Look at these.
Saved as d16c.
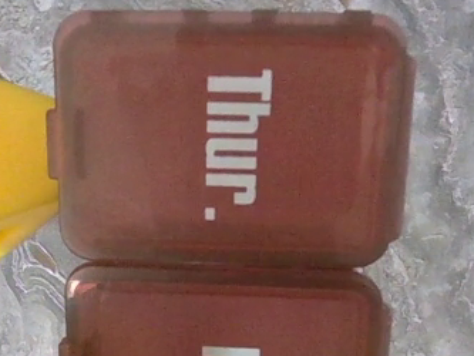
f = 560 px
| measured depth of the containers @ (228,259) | 6.4 cm |
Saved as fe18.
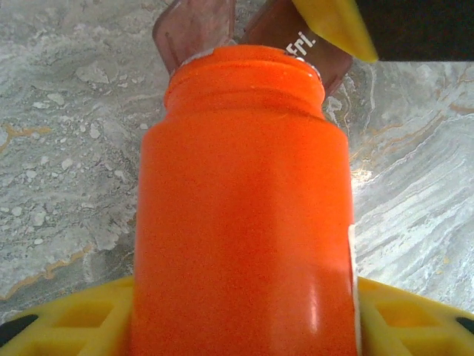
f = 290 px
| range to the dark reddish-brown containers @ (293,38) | 10.4 cm |
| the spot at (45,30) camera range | 10.3 cm |
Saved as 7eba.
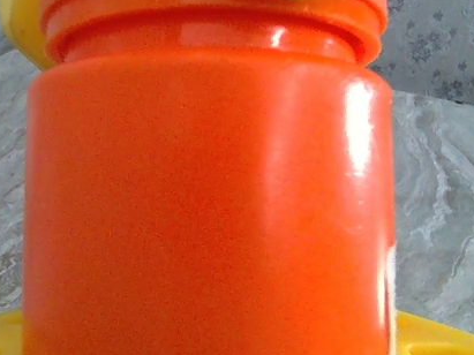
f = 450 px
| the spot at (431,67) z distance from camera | 67.1 cm |
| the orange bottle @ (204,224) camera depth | 4.8 cm |
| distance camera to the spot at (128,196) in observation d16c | 6.4 cm |
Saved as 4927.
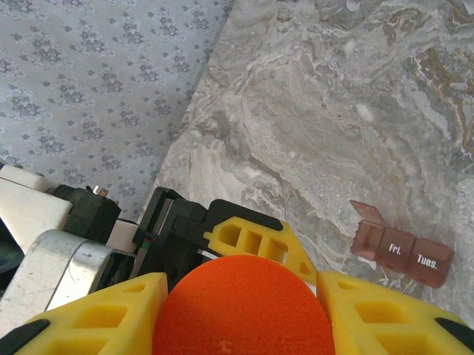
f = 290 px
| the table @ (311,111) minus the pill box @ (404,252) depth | 15.4 cm |
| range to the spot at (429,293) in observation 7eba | 40.6 cm |
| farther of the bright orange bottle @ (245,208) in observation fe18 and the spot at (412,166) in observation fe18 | the spot at (412,166) in observation fe18 |
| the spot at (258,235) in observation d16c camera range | 6.3 cm |
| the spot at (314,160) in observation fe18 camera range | 6.2 cm |
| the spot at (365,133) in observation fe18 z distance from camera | 14.3 cm |
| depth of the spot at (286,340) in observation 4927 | 7.0 cm |
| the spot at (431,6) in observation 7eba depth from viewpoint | 61.2 cm |
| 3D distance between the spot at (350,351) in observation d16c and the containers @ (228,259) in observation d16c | 1.8 cm |
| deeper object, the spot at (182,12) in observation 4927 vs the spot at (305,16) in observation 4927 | the spot at (182,12) in observation 4927 |
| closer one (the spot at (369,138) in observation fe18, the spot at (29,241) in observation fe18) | the spot at (29,241) in observation fe18 |
